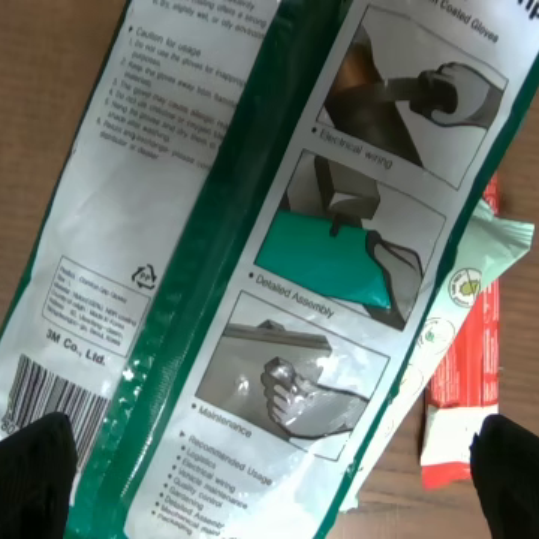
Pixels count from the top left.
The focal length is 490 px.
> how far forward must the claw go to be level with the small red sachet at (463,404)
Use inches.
2.8 in.
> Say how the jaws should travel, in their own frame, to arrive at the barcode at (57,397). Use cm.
Left: 7.1 cm, down: 3.9 cm, forward: 5.8 cm.
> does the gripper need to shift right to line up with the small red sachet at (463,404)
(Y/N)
Y.
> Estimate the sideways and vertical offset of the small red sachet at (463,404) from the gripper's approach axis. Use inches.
Right: 2.9 in, down: 2.1 in.
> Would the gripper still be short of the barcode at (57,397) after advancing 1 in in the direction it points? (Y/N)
Y.
